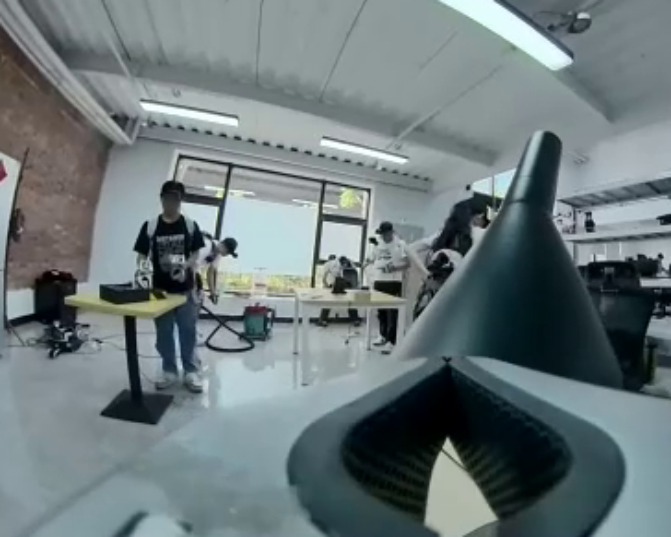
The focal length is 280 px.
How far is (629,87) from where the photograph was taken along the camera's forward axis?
111.4 centimetres

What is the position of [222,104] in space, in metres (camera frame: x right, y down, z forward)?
(-1.463, -1.841, 3.050)

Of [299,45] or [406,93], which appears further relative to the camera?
[406,93]

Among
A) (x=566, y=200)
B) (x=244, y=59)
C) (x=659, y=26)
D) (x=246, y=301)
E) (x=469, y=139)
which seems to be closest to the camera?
(x=659, y=26)

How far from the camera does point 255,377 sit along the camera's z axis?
2.51 metres

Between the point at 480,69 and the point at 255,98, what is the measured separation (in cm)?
215.4

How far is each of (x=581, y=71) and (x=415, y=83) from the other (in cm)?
146.4

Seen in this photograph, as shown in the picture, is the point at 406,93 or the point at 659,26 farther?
the point at 406,93

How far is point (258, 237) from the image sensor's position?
14.681ft

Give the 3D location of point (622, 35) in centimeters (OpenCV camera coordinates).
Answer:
(176.7, -151.4, 74.9)

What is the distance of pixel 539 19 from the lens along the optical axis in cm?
95.9

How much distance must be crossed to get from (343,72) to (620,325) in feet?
9.13

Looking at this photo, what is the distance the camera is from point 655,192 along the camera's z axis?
1.22 m

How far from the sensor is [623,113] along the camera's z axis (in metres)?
1.36

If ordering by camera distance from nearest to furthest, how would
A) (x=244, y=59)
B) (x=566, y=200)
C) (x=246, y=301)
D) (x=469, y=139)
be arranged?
(x=566, y=200)
(x=244, y=59)
(x=469, y=139)
(x=246, y=301)

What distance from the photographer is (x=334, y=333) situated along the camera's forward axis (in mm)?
3994

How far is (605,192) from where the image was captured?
4.895 feet

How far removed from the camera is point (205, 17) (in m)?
1.65

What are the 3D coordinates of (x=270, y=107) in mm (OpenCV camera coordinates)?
(-757, -1582, 2654)

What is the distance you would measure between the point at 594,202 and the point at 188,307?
3.50m

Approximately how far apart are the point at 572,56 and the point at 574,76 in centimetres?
72.2

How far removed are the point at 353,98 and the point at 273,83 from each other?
81.2 centimetres

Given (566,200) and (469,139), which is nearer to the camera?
(566,200)
